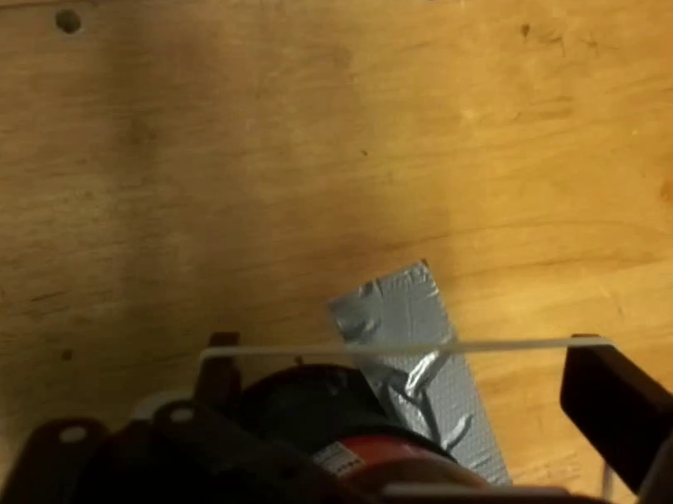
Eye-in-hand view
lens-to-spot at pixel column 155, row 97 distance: 0.239 meters
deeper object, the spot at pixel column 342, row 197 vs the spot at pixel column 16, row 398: the spot at pixel column 342, row 197
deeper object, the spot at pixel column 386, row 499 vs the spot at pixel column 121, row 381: the spot at pixel column 121, row 381
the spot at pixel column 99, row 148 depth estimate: 0.233 meters
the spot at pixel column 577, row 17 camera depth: 0.293 meters
